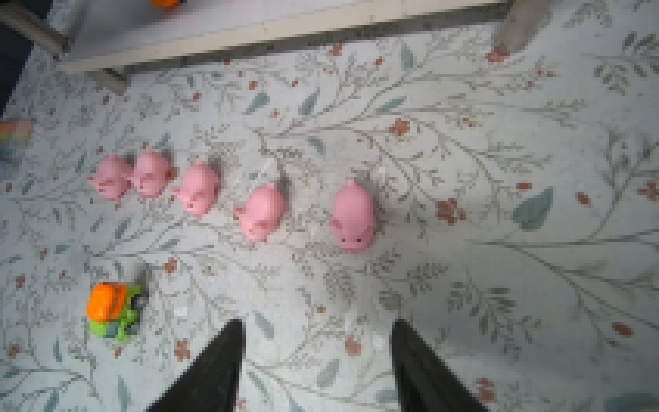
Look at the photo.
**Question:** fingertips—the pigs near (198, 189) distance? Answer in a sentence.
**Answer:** Distance from the claw tips to the pigs near (198, 189) is estimated at 17.5 cm.

